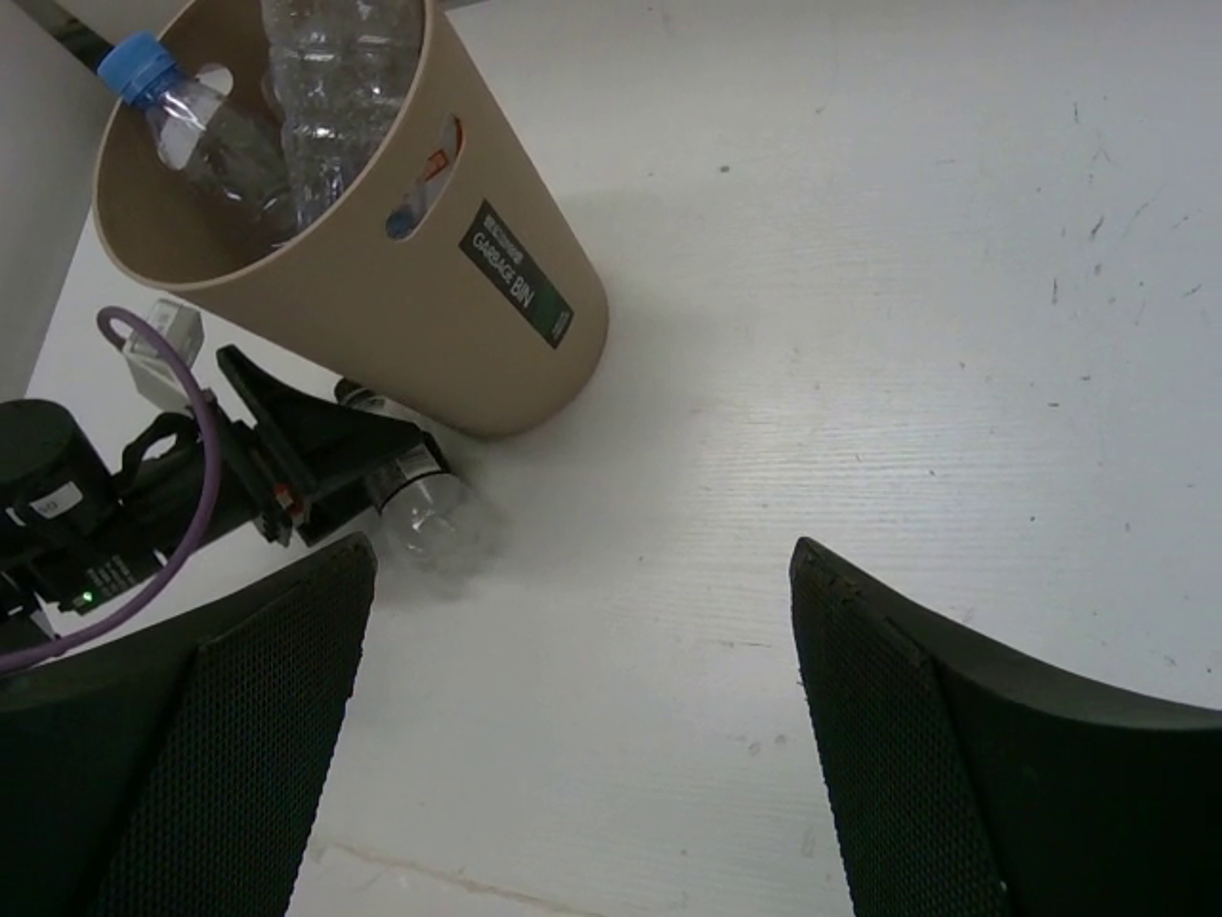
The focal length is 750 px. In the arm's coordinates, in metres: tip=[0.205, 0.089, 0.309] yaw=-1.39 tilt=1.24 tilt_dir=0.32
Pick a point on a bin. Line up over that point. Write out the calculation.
Bin: at (468, 319)
Going straight down, the gripper lands at: (797, 662)
Gap right in the image ~ -0.137 m
Gap up in the image ~ 0.166 m
Image right, in the arm's axes = (cos(yaw), sin(yaw)) = (cos(-1.39), sin(-1.39)) = (0.180, -0.984)
Image up, in the arm's axes = (-sin(yaw), cos(yaw)) = (0.984, 0.180)
Move = gap right * image right + gap up * image up = -0.137 * (0.180, -0.984) + 0.166 * (0.984, 0.180) = (0.139, 0.165) m
Goal = tip + move = (0.205, 0.089) + (0.139, 0.165) = (0.344, 0.254) m
Distance to move = sqrt(0.139**2 + 0.165**2) = 0.216 m
Lined up before the move (within 0.02 m)? 0.216 >= 0.02, so no
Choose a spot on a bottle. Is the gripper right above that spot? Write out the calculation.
Bottle: at (214, 142)
Going straight down, the gripper lands at: (797, 662)
Gap right in the image ~ -0.248 m
Gap up in the image ~ 0.251 m
Image right, in the arm's axes = (cos(yaw), sin(yaw)) = (cos(-1.39), sin(-1.39)) = (0.180, -0.984)
Image up, in the arm's axes = (-sin(yaw), cos(yaw)) = (0.984, 0.180)
Move = gap right * image right + gap up * image up = -0.248 * (0.180, -0.984) + 0.251 * (0.984, 0.180) = (0.202, 0.289) m
Goal = tip + move = (0.205, 0.089) + (0.202, 0.289) = (0.407, 0.378) m
Distance to move = sqrt(0.202**2 + 0.289**2) = 0.353 m
Lined up (within 0.02 m)? 0.353 >= 0.02, so no
